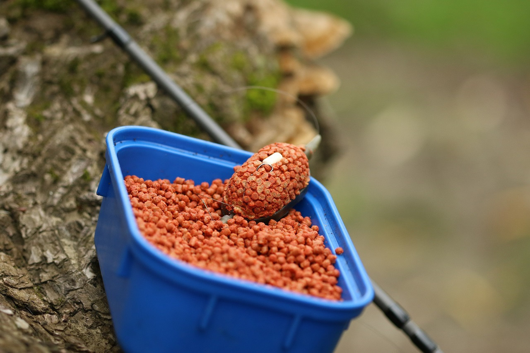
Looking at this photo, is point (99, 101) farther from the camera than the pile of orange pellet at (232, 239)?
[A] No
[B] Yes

[B]

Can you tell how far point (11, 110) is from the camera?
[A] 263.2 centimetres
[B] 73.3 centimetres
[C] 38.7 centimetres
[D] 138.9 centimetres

[C]

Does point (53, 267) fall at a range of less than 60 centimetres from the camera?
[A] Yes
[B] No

[A]

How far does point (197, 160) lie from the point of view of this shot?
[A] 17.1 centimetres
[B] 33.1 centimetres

[B]

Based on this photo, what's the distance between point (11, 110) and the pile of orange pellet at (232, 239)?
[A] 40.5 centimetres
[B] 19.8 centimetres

[B]

